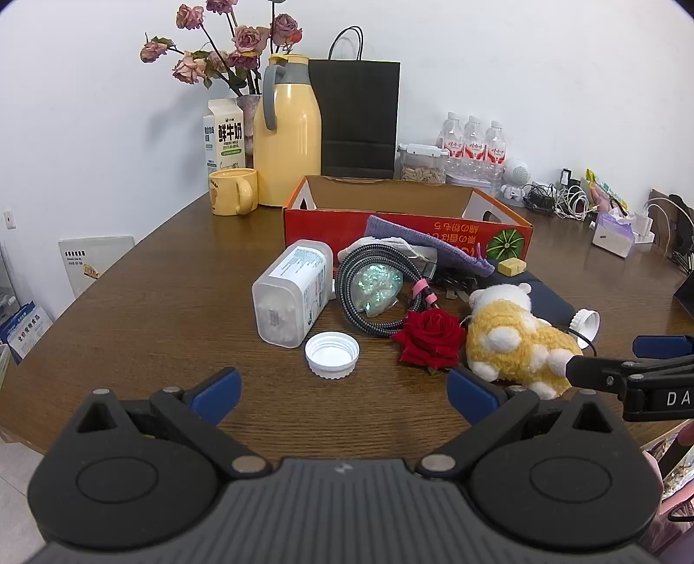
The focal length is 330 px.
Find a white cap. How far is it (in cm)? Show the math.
Position in the image: (331, 351)
Opposite edges: (306, 355), (358, 355)
Span in pixels = 358 - 306 = 52 px
Physical span ≈ 4.0 cm
Distance = focal length × physical span / span in pixels = 330 × 4.0 / 52 = 25.4 cm
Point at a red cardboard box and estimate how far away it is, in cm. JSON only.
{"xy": [425, 206], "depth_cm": 59.3}
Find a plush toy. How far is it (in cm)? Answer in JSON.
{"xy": [514, 345], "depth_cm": 20.8}
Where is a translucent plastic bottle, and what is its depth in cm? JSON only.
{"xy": [495, 143], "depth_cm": 74.6}
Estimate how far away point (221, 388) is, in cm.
11.7
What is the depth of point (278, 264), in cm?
26.2
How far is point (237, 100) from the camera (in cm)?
62.6
